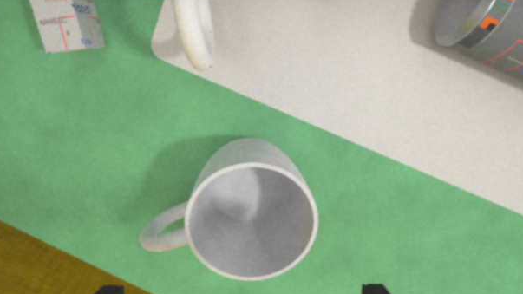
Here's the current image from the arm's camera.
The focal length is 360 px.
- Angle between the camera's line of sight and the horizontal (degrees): 73°
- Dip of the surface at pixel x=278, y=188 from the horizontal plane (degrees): 0°
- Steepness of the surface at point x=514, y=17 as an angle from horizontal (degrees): 9°
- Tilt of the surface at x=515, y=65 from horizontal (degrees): 60°
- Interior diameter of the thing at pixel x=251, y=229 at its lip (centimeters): 7.2 centimeters
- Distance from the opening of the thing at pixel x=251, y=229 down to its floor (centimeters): 6.4 centimeters
